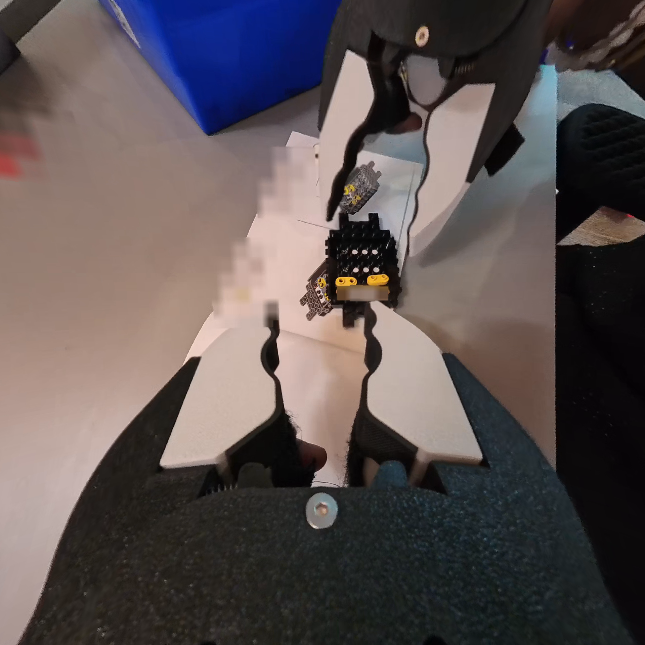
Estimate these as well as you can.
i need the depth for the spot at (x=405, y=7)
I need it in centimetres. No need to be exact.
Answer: 12 cm
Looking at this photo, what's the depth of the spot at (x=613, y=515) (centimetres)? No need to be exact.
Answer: 16 cm
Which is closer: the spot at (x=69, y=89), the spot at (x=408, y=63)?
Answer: the spot at (x=408, y=63)
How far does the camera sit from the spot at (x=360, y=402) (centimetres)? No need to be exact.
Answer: 8 cm
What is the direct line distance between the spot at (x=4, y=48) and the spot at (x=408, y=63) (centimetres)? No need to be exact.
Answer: 39 cm
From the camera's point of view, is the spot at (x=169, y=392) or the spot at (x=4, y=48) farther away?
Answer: the spot at (x=4, y=48)
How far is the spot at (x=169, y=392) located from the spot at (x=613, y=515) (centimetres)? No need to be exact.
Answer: 25 cm
